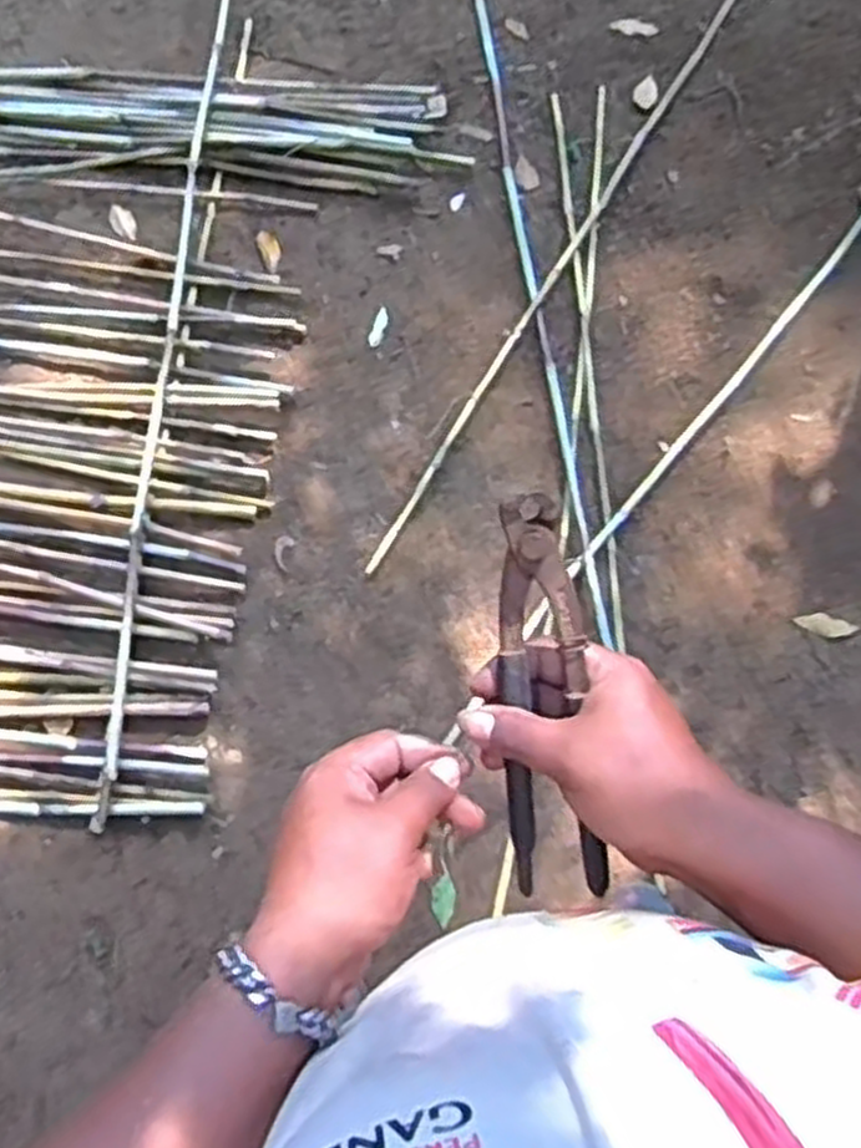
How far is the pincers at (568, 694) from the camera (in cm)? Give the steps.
Edges: (555, 504), (596, 898)
Real size ≈ 19.7 cm
Apparent size = √((596 - 555)² + (898 - 504)²) = 396 px
Focal length ≈ 1000 px
Distance = focal length × real size / apparent size = 1000 × 19.7 / 396 = 49.7 cm
